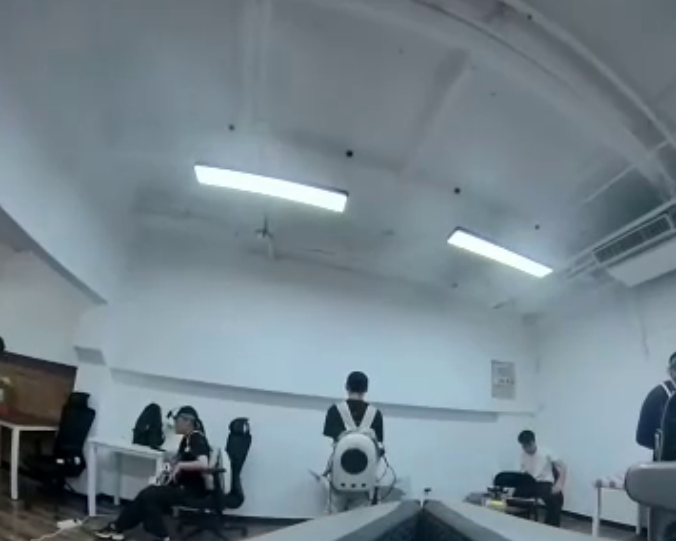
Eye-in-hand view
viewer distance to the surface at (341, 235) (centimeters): 382
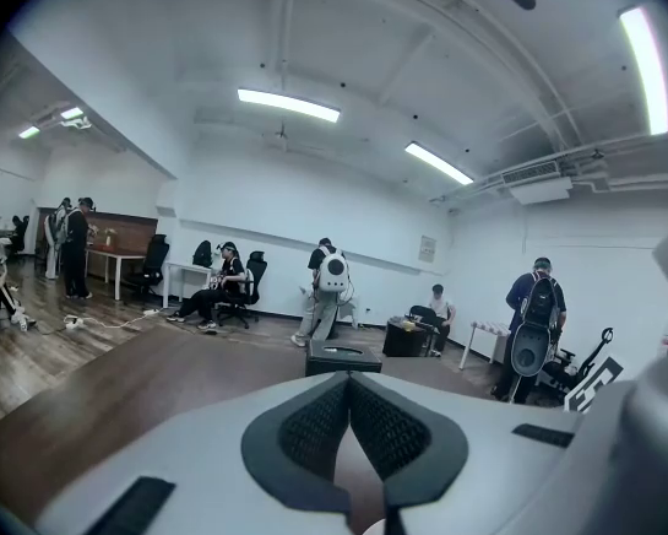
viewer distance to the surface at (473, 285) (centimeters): 338
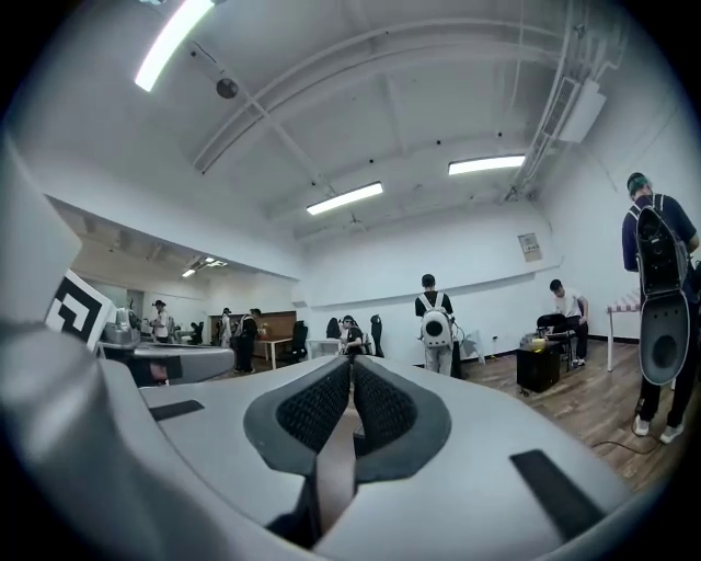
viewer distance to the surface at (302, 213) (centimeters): 357
